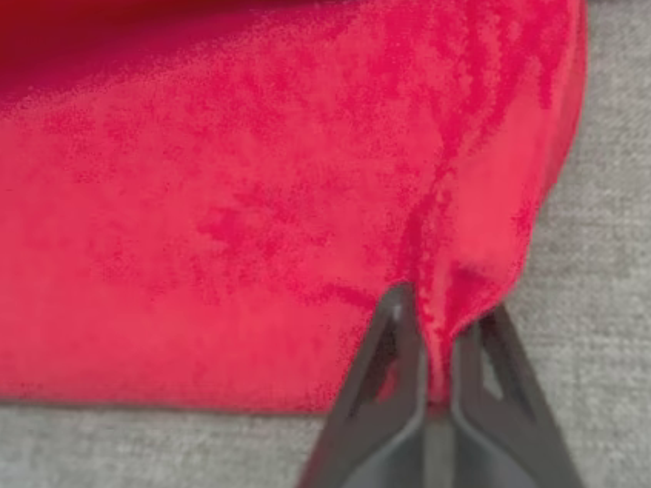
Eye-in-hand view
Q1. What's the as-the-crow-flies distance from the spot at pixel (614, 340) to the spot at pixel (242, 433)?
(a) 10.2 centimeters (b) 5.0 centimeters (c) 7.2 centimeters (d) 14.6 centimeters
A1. b

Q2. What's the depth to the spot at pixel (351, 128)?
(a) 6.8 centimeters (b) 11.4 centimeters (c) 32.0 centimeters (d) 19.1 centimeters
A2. b

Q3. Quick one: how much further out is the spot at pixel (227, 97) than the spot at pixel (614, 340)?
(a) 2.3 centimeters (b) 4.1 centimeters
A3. a

